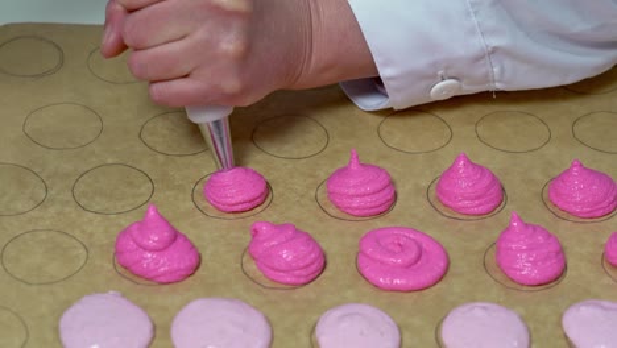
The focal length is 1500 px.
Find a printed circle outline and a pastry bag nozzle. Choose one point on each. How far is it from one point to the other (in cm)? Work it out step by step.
Printed circle outline: pixel (114, 211), depth ≈ 68.9 cm
Pastry bag nozzle: pixel (215, 131), depth ≈ 69.9 cm
Difference in the image plane ≈ 5.9 cm
Depth difference = 69.9 - 68.9 = 1.0 cm
Distance = √(difference in the image plane² + depth difference²) = √(5.9² + 1.0²) = 6.0 cm
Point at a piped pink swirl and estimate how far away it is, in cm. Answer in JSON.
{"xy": [401, 259], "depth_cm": 65.3}
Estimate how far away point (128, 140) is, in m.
0.73
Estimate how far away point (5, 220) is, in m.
0.68
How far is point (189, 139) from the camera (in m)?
0.74
